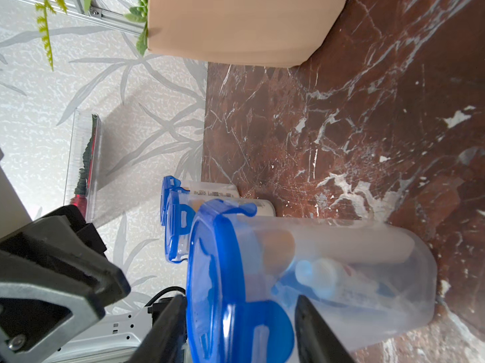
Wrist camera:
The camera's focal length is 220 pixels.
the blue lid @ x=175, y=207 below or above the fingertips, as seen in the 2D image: Above
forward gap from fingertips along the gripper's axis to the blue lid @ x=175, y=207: 15.6 centimetres
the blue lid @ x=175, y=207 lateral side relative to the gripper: Left
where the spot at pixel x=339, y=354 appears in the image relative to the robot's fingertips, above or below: Below
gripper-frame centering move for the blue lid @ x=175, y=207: Left 7.5 centimetres and down 6.0 centimetres
